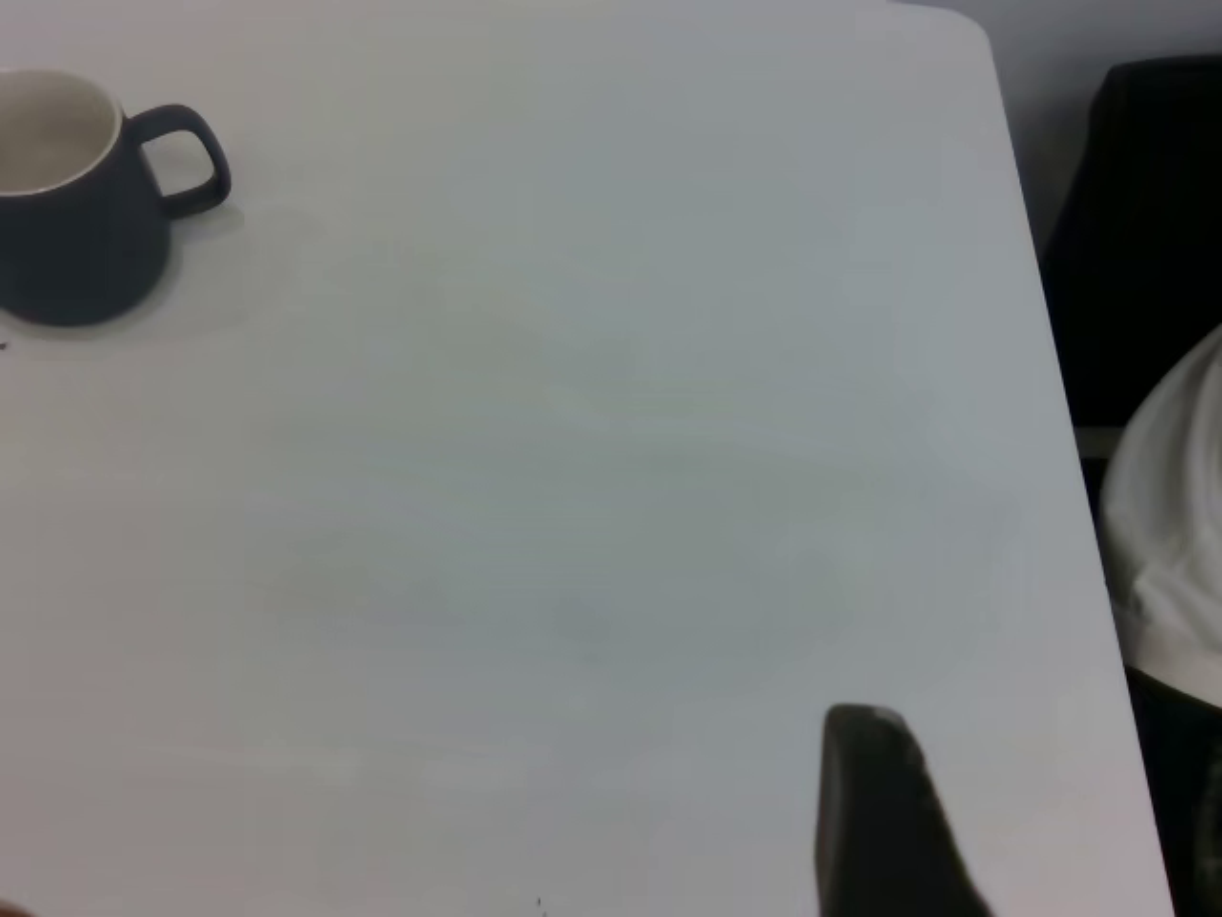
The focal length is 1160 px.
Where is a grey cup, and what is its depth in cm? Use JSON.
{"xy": [65, 218], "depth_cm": 49.8}
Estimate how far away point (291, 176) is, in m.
0.615
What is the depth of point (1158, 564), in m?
0.727
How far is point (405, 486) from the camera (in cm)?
52.6
